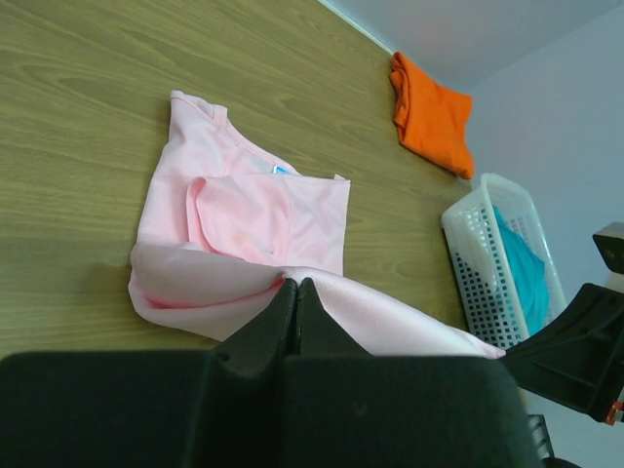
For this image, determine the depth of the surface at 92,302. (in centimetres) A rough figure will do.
around 27 centimetres

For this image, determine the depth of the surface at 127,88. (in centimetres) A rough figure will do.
around 34 centimetres

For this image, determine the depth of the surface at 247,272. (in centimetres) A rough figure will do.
around 18 centimetres

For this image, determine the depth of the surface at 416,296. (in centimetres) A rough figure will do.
around 57 centimetres

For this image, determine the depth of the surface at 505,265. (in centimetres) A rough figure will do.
around 58 centimetres

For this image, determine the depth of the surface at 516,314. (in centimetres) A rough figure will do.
around 57 centimetres

